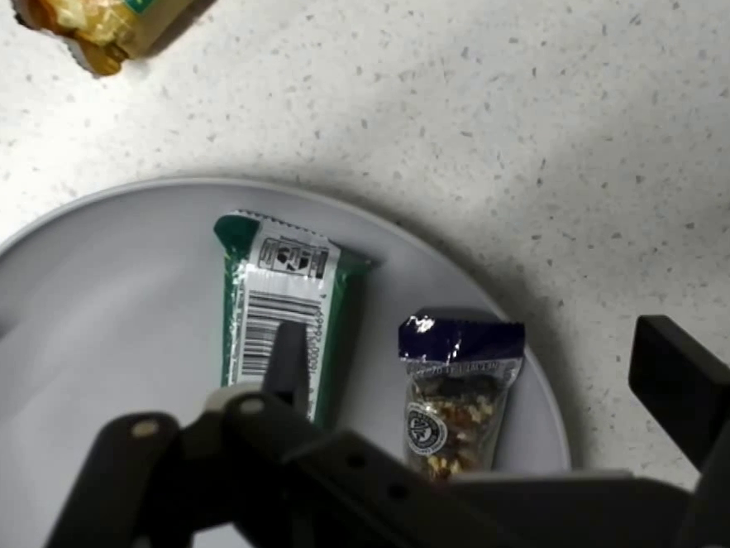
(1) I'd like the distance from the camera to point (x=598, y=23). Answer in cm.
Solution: 20
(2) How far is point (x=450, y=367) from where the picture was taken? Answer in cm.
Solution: 22
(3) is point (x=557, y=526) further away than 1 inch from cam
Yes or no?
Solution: Yes
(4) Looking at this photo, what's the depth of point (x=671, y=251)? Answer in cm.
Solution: 22
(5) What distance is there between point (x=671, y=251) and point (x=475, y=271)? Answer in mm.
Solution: 70
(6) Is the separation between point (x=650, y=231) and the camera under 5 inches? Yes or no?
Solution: No
